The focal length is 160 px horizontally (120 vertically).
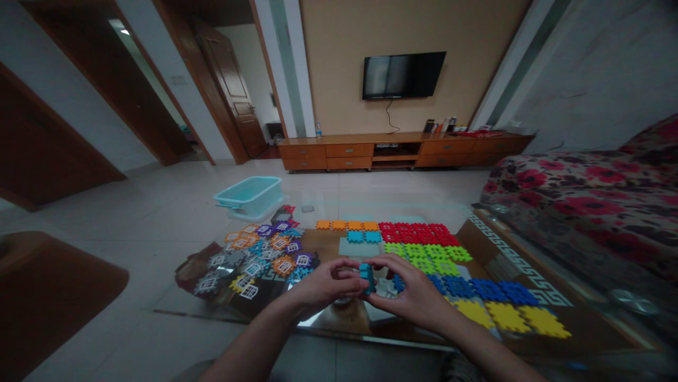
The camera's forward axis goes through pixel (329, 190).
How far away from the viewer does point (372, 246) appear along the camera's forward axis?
0.513 m

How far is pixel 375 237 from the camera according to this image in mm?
538

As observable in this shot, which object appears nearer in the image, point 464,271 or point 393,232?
point 393,232

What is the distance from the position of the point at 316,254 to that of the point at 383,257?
62.4 centimetres

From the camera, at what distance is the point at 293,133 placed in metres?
2.019

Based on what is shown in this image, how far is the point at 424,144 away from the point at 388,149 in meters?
0.382

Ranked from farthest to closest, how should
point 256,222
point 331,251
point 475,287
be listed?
1. point 331,251
2. point 256,222
3. point 475,287

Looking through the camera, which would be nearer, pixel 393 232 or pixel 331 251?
pixel 393 232

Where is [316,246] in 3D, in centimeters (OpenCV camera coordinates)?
(-6.8, 38.1, 84.7)

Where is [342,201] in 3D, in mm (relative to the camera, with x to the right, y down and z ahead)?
(144, 179, 1950)

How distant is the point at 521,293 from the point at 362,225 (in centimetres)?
40.6

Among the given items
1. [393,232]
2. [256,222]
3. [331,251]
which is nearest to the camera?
[393,232]

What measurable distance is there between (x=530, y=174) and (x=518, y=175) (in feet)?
0.164

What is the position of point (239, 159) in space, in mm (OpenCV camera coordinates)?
(-1426, -640, 2583)

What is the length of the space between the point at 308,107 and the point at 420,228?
75.01 inches

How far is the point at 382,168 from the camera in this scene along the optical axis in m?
1.943

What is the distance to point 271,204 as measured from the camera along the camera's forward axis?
71.5cm

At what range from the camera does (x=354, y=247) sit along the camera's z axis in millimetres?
517

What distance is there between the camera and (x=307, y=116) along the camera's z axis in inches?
72.98

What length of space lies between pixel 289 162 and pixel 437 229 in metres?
1.744

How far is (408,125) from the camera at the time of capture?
6.360ft

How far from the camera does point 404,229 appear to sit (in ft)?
1.839
